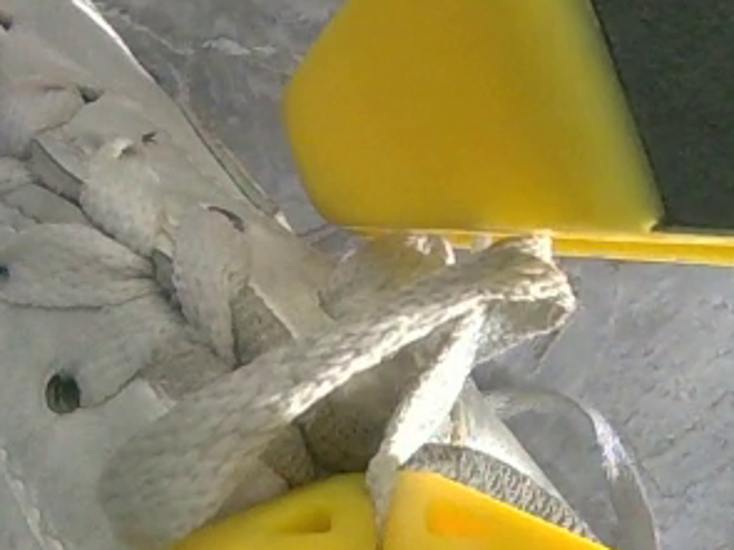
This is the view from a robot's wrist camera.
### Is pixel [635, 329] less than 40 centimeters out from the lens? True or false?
true

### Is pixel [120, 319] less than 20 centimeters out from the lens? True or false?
true

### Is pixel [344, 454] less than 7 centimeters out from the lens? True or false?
false

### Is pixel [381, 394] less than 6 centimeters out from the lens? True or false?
false

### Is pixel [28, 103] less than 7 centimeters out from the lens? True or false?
false

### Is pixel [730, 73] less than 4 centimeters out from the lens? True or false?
false

